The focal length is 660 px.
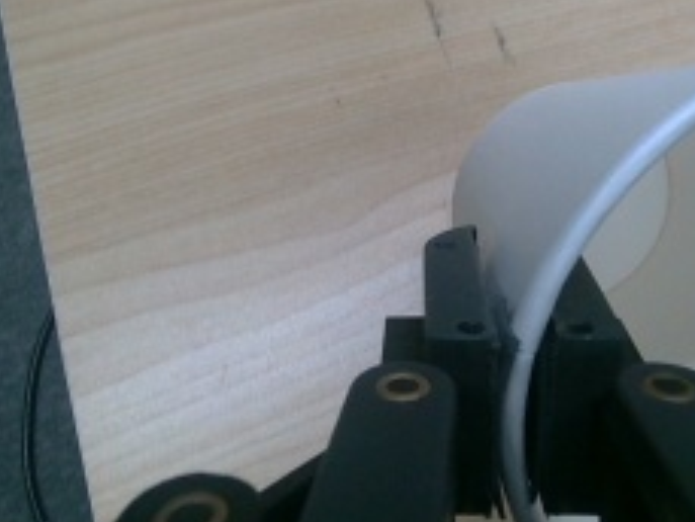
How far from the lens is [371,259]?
0.22 m

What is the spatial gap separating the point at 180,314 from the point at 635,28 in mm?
190

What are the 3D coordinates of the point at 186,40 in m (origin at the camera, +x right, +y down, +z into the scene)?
(-0.058, -0.080, 0.246)

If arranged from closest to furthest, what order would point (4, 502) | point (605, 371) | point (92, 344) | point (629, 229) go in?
1. point (605, 371)
2. point (629, 229)
3. point (92, 344)
4. point (4, 502)

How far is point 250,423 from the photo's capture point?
205mm

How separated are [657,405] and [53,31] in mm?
253

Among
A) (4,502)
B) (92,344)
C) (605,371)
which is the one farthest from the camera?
(4,502)

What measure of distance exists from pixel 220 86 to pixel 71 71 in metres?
0.05

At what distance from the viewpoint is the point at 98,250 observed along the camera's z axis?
0.23m

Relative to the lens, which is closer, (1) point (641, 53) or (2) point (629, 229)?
(2) point (629, 229)

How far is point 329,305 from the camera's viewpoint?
0.21 metres

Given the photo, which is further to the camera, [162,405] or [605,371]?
[162,405]

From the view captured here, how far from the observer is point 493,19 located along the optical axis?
0.24 meters

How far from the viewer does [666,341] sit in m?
0.18

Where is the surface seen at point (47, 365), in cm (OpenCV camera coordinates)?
(-41.1, 14.4, 96.8)

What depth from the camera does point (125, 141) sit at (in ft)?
0.77

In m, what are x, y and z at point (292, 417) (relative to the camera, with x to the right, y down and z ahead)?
(-0.016, 0.047, 0.204)

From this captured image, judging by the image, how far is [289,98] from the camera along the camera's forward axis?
236 millimetres

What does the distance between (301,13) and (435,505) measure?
0.729ft

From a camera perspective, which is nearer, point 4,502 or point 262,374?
point 262,374

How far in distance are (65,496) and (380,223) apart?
86.6 cm

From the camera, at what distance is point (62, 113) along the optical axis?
242mm

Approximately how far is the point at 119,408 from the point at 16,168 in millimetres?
951
